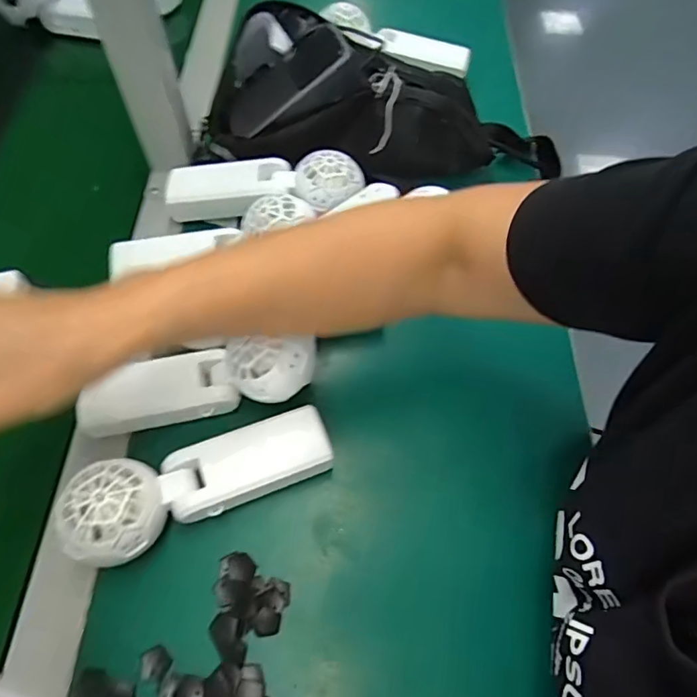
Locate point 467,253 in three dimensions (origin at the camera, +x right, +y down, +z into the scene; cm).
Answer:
(6.8, -5.5, 29.3)

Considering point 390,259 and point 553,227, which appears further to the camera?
point 390,259

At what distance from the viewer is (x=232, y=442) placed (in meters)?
0.343

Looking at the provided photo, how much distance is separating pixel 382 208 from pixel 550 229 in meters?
0.093

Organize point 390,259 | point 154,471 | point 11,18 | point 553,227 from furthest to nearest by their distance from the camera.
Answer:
point 11,18
point 154,471
point 390,259
point 553,227

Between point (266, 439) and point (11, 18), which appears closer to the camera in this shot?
point (266, 439)

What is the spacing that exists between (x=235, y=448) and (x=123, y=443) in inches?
3.63

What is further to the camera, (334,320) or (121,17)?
(121,17)

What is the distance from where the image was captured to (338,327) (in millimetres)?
313

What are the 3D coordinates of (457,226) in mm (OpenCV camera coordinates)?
(63, -70, 295)

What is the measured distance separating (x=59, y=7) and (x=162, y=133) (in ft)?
1.023

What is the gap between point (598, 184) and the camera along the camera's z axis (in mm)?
248

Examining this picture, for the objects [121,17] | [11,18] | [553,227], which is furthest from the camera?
[11,18]

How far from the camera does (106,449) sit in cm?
36.6

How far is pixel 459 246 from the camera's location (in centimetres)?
29.3

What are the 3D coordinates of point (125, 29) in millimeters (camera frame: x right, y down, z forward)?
(-169, -242, 393)

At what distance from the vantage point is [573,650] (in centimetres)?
23.0

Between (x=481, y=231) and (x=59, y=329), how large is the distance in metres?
0.225

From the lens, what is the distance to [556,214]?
25.6 centimetres

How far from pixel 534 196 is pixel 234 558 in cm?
28.6

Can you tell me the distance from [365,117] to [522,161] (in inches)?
6.52

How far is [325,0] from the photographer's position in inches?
31.35

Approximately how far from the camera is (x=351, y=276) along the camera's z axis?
0.963 feet
